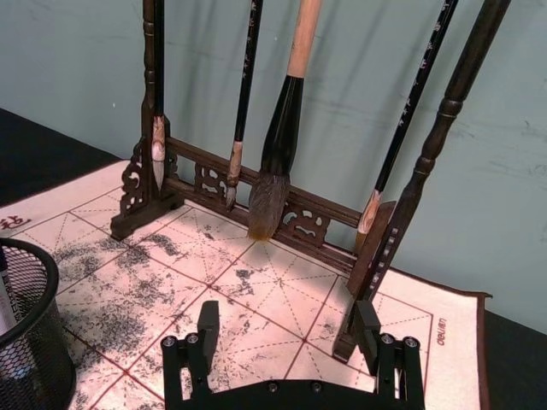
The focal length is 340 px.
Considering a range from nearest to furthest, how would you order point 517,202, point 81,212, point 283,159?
point 283,159 → point 517,202 → point 81,212

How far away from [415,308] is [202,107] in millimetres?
328

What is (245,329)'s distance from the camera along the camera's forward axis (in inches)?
10.98

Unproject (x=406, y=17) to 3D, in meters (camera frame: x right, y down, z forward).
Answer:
(0.116, -0.162, 0.287)

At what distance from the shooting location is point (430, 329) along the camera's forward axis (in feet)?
1.014

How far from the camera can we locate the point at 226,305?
0.296 meters

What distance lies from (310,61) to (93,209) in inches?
11.35

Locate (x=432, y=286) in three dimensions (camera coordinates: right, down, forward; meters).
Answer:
(0.174, 0.088, 0.361)

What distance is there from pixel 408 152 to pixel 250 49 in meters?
0.185

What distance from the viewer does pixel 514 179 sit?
30.0 centimetres

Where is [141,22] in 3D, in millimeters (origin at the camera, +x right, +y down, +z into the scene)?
(-156, -219, 399)

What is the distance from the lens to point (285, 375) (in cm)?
25.0

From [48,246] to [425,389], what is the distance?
35.5 centimetres

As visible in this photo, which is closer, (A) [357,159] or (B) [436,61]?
(B) [436,61]

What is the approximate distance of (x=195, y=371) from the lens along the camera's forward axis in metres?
0.122

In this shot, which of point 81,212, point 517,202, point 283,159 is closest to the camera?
point 283,159

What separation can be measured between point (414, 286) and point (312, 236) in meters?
0.145

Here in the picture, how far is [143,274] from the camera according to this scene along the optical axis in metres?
0.312

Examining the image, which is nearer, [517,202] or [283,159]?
[283,159]

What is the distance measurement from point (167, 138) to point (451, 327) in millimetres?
323

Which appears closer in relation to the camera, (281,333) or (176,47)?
(281,333)

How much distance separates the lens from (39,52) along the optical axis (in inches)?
19.37

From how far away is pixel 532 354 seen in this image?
296mm
